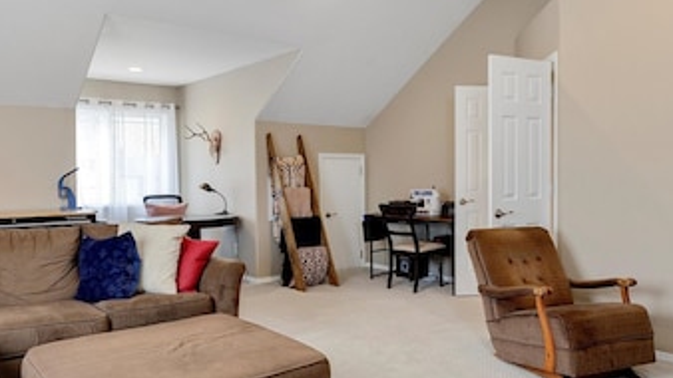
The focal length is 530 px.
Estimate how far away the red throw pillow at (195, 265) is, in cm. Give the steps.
Endpoints: (200, 238), (189, 293)
True size: about 35.7 cm
Size in pixels = sqrt((200 - 189)^2 + (293 - 238)^2) = 56 px
Distance from the camera = focal length * true size / size in pixels = 530 * 35.7 / 56 = 337.9 cm
